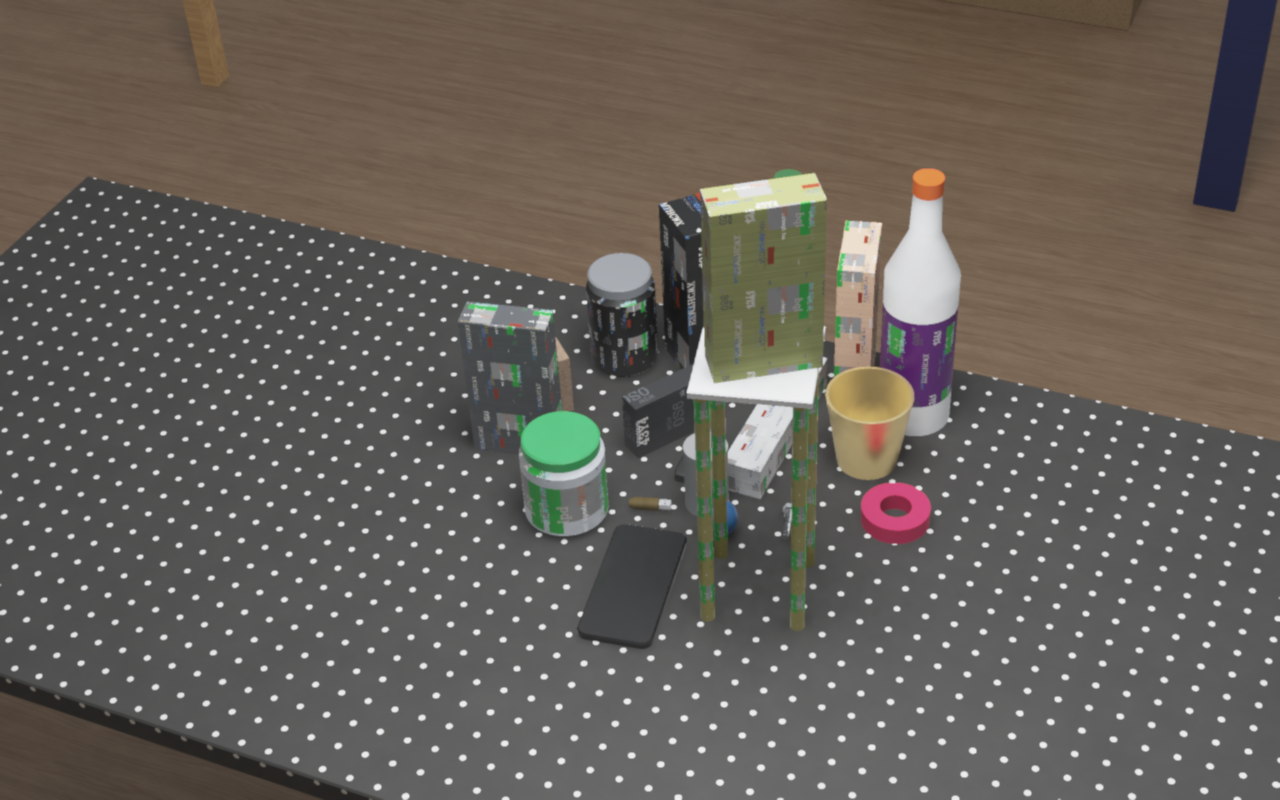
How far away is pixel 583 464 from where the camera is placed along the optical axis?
1.853m

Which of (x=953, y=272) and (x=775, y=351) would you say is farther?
(x=953, y=272)

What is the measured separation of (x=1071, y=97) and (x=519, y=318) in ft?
7.540

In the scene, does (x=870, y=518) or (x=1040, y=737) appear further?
(x=870, y=518)

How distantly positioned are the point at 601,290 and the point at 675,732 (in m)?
0.523

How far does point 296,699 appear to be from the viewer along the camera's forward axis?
5.781 feet

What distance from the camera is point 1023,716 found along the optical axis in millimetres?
1710

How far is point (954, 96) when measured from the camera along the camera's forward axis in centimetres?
391.8

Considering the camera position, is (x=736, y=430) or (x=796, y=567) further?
(x=736, y=430)

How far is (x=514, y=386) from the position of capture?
194.3cm

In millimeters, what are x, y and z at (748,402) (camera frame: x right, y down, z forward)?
(93, 2, 1620)

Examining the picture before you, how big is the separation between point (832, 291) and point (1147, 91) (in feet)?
3.091

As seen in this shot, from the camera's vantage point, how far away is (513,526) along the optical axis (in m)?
1.924

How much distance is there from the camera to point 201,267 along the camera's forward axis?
2.286 meters

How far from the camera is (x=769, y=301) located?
1583 mm

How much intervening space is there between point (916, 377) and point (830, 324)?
1421 millimetres

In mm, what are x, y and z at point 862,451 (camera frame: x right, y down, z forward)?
(225, 52, 1920)
